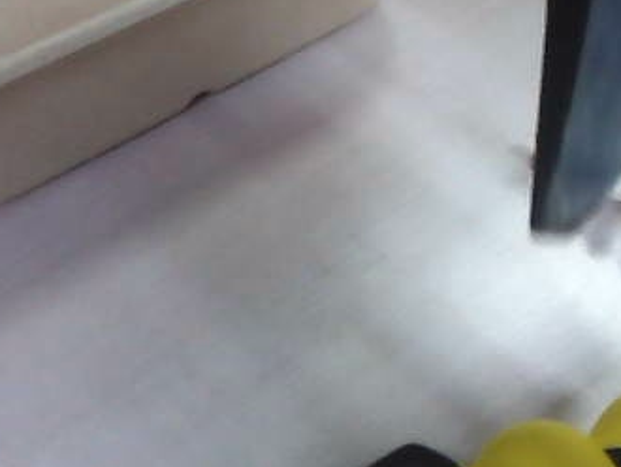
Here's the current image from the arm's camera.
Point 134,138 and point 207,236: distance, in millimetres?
39 millimeters.
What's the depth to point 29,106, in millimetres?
191 millimeters.
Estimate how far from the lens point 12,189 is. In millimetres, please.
215 millimeters.
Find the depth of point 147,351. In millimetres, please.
190 millimeters.
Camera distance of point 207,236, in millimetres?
208 millimeters.
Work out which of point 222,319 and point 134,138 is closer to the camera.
Point 222,319.
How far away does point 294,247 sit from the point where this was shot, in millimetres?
203 millimeters.
